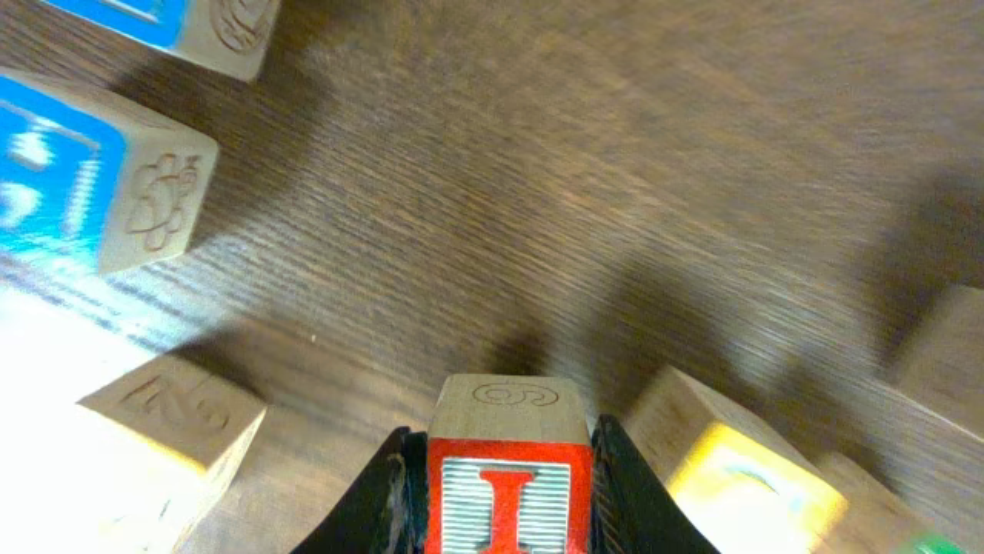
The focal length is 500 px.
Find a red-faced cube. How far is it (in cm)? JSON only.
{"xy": [508, 433], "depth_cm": 8.5}
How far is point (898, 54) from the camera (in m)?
0.109
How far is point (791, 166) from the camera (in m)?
0.115
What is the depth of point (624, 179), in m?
0.116
